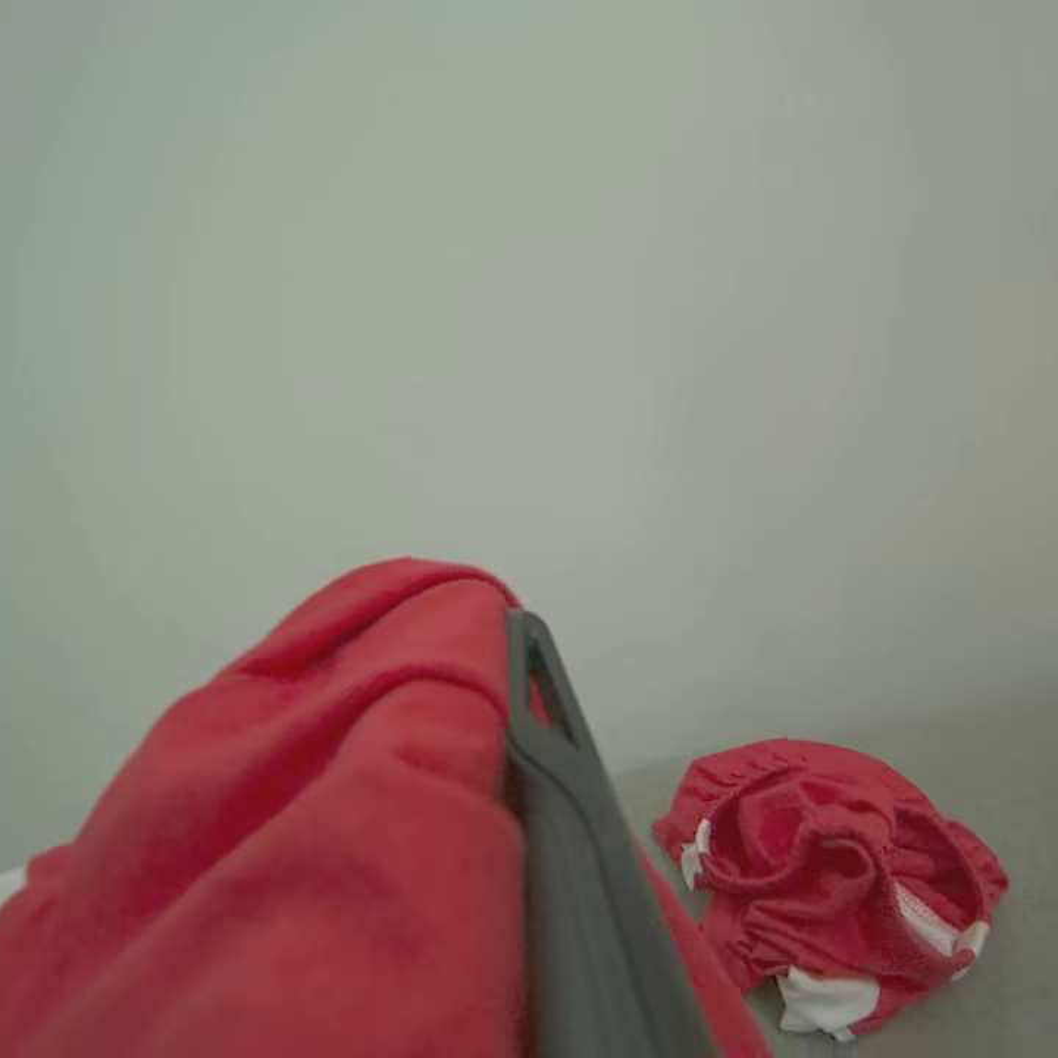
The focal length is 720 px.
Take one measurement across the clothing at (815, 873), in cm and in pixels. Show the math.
Actual size ≈ 15.5 cm
Edge pixels: (694, 763), (938, 985)
Size in pixels = √((938 - 694)² + (985 - 763)²) = 330 px
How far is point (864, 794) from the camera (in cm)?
32.5
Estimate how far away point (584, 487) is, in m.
0.726
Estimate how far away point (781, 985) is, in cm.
30.1
